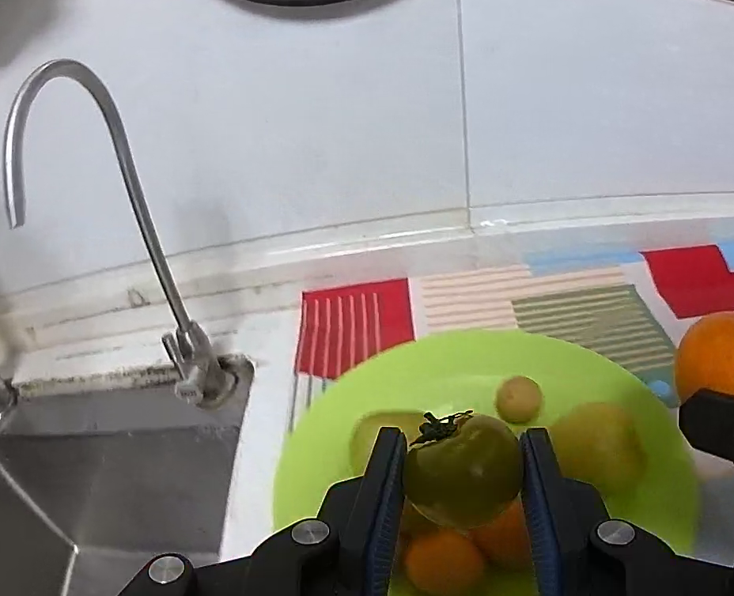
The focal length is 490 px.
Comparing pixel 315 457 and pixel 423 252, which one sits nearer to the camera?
pixel 315 457

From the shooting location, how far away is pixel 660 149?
0.349m

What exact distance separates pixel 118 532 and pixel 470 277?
0.334m

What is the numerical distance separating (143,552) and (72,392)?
0.654 feet

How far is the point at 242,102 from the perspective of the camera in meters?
0.340

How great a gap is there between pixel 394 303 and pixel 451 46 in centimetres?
20.1

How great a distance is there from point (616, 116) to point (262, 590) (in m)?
0.398

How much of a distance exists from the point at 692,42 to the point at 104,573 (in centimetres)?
58.7

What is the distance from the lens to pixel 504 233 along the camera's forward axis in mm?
386

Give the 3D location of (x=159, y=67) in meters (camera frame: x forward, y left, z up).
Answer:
(0.321, 0.167, 0.174)

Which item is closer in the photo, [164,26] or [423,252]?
[164,26]

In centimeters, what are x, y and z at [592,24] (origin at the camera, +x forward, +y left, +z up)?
(29.6, -15.9, 21.1)

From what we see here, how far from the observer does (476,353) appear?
0.306 meters

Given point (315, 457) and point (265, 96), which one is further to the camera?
point (265, 96)

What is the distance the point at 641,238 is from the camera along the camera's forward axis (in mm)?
378

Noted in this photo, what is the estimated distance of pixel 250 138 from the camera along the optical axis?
356mm

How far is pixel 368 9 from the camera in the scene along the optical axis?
0.301 m

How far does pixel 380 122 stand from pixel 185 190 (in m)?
0.168

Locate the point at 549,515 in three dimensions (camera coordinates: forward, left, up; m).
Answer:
(0.081, -0.033, -0.042)

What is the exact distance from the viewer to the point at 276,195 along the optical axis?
38.4 centimetres

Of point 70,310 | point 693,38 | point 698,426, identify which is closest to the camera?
point 698,426

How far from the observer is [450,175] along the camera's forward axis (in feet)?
1.227

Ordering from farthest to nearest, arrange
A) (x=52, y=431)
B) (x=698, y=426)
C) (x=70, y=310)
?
(x=70, y=310) > (x=52, y=431) > (x=698, y=426)
